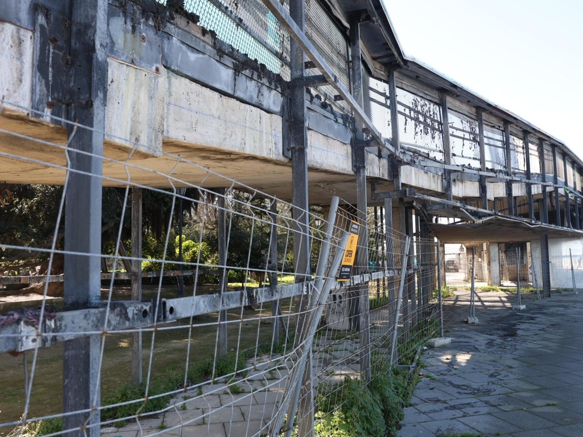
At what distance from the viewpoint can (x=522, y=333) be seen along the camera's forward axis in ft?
33.7

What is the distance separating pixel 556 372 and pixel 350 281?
4.98 metres

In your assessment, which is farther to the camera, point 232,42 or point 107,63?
point 232,42

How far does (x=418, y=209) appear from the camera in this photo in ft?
37.0

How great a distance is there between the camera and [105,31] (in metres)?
2.74

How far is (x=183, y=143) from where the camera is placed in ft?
13.3

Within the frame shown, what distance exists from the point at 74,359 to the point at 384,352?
4737 mm

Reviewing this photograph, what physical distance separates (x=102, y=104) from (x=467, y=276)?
22247mm

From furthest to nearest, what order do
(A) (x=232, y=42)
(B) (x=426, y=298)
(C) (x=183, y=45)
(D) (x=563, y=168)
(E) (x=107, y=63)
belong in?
(D) (x=563, y=168), (B) (x=426, y=298), (A) (x=232, y=42), (C) (x=183, y=45), (E) (x=107, y=63)

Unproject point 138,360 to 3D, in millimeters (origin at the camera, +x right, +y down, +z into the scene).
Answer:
(-1879, 1752, 6042)

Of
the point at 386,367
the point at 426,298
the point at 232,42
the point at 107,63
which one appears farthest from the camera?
the point at 426,298

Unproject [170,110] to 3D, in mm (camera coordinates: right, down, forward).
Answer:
(-944, -845, 3835)

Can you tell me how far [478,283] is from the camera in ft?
84.2

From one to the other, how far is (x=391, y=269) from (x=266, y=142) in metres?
2.04

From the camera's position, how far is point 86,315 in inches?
64.1

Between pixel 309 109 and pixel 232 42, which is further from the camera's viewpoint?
pixel 309 109

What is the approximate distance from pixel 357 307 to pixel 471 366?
2.21m

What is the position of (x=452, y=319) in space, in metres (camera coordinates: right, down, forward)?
(4.13, 2.61, 12.24)

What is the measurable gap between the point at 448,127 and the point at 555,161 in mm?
8777

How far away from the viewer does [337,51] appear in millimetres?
7231

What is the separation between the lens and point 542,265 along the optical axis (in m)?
19.4

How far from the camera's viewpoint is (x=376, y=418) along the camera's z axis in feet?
14.2

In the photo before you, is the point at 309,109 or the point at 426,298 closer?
the point at 309,109
